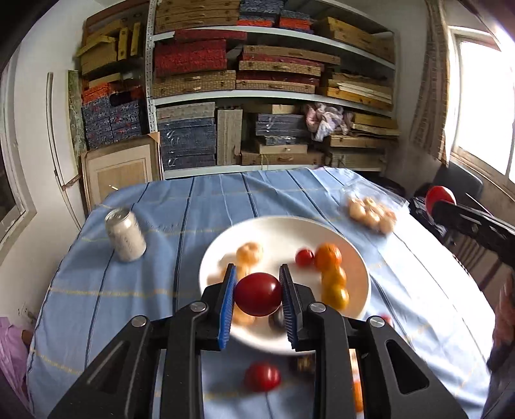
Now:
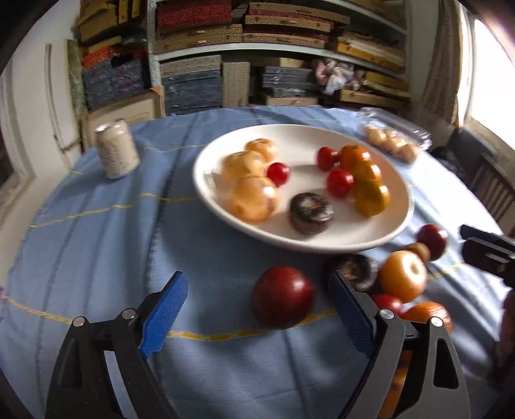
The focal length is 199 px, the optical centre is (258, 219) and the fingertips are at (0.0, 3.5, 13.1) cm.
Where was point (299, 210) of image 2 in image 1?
[276, 321]
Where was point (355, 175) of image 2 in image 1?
[324, 278]
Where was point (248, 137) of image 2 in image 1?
[241, 234]
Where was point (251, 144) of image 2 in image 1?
[242, 252]
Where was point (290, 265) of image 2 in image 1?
[269, 359]
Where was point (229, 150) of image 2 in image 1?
[225, 251]
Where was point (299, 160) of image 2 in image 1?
[283, 256]
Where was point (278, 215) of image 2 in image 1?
[263, 317]
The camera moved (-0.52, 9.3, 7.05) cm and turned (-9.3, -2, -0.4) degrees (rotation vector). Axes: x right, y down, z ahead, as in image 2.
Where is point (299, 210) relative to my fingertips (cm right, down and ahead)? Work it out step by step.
Match in image 1: (276, 321)
Lens distortion: too large to triangulate
Estimated depth: about 16.1 cm
Right of the camera = (x - centre x) * depth / focal length = (299 - 258) * 16.1 / 199 = 3.3 cm
Down from the camera = (y - centre y) * depth / focal length = (210 - 219) * 16.1 / 199 = -0.7 cm
From the fingertips = (right, down, depth) - fingertips = (3.3, -0.7, 16.1) - (0.0, 3.5, 13.1) = (3.3, -4.2, 3.0) cm
Between the fingers? no
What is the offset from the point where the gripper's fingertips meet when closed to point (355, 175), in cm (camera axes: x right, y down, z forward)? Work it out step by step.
Match in image 1: (324, 278)
Lens distortion: too large to triangulate
Estimated depth: about 20.2 cm
Right of the camera: about 11.0 cm
Down from the camera: about -5.0 cm
From the fingertips = (right, down, depth) - fingertips = (11.0, -5.0, 20.2) - (0.0, 3.5, 13.1) = (11.0, -8.5, 7.1) cm
Between the fingers? no
